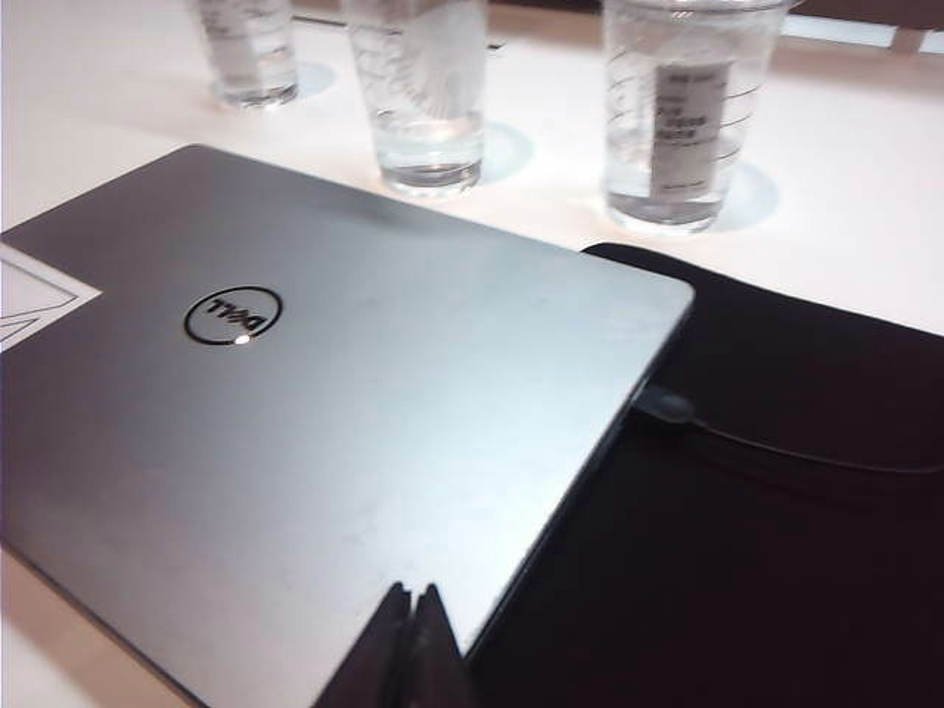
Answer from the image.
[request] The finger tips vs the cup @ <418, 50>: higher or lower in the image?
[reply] lower
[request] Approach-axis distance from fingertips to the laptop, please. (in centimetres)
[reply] 13.9 centimetres
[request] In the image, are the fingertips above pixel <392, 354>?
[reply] no
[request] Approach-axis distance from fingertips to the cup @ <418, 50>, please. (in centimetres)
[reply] 31.1 centimetres
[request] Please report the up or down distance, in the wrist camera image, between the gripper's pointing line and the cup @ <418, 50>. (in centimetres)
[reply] up by 3.3 centimetres
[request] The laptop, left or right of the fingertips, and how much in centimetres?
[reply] left by 5.0 centimetres
